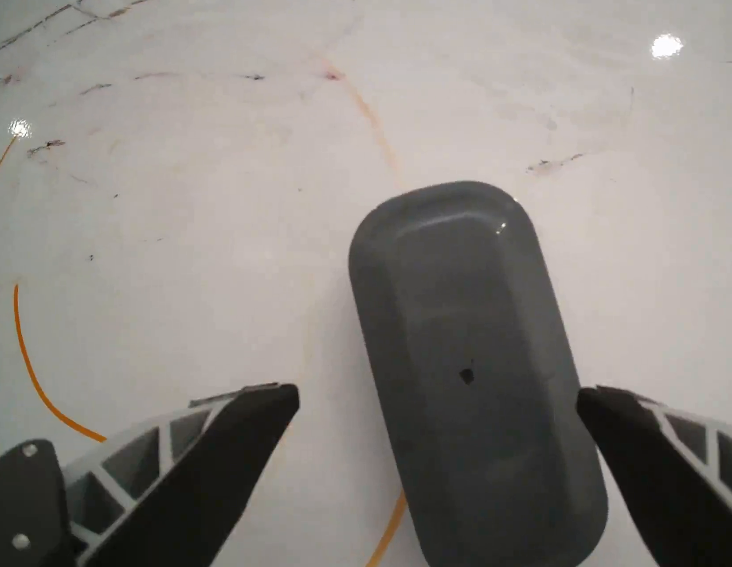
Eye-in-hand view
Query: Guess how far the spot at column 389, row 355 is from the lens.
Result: 5.0in
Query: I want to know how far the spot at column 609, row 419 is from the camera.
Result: 3.4in
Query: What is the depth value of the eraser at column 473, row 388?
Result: 4.7in
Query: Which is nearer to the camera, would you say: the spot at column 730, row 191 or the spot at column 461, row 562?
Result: the spot at column 461, row 562
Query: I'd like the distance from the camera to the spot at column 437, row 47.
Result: 6.2in
